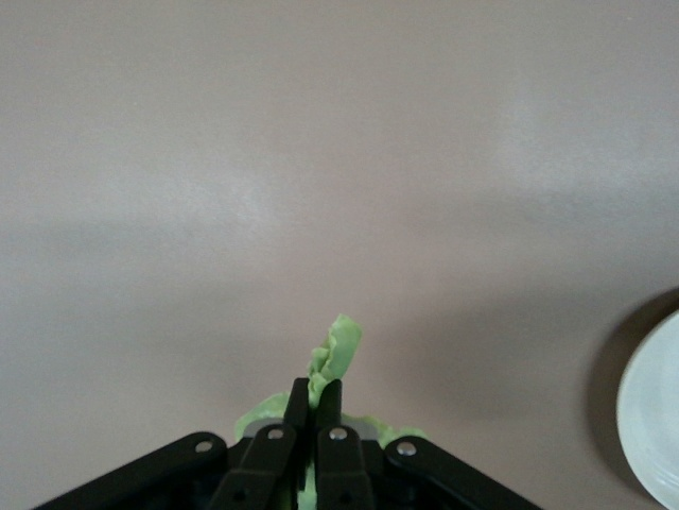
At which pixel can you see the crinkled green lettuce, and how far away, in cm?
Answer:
(336, 353), 15.9 centimeters
